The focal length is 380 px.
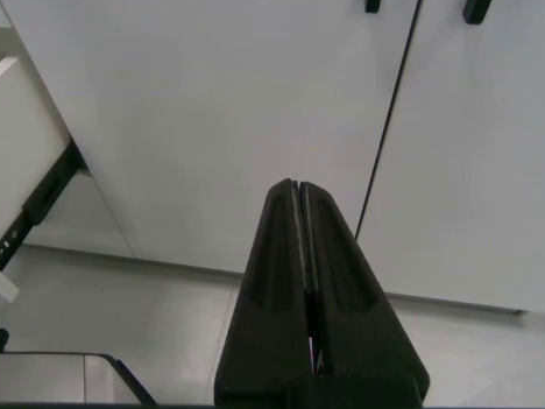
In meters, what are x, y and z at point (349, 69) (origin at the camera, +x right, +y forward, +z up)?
(0.072, 0.355, 0.126)

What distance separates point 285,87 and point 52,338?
2.011ft

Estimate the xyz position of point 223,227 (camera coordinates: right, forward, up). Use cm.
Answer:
(-7.4, 57.0, -3.5)

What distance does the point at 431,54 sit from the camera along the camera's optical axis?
335 millimetres

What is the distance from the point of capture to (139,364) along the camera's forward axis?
644mm

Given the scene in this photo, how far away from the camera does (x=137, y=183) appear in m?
0.518

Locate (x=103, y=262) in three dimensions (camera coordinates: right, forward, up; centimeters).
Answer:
(-34.2, 76.4, -11.8)

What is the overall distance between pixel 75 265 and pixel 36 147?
38.9 centimetres

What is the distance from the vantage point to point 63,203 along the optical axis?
577 millimetres

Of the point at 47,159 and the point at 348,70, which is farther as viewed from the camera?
the point at 47,159

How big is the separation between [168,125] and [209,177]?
0.089 metres

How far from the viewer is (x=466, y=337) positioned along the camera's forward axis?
2.192 ft

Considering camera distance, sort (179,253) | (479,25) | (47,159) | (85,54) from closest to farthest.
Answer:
(479,25) < (85,54) < (47,159) < (179,253)

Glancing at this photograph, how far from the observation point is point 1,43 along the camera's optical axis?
381mm

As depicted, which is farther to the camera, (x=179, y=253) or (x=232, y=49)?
(x=179, y=253)

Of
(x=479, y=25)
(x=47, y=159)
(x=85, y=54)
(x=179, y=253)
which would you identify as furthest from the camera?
(x=179, y=253)

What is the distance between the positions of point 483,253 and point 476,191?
0.133 meters

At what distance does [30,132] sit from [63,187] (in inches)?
3.20

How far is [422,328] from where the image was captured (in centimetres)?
67.8

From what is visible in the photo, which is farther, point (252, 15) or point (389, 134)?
point (389, 134)

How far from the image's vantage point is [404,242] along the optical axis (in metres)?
0.545

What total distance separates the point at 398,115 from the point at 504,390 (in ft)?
1.702

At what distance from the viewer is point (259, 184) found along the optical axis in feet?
1.608
